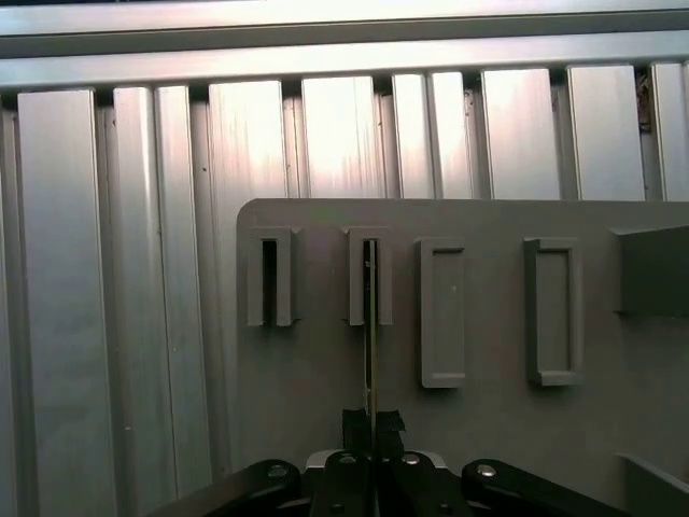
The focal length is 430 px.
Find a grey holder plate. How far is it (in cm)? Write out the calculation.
Position in the image: (512, 361)
Edge pixels: (461, 466), (464, 202)
Span in pixels = √((464 - 461)² + (466 - 202)²) = 264 px
Real span ≈ 10.9 cm
Distance = focal length · real span / span in pixels = 430 · 10.9 / 264 = 17.8 cm
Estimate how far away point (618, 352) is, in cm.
17.9
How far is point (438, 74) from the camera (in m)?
0.187
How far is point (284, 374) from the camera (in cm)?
17.3
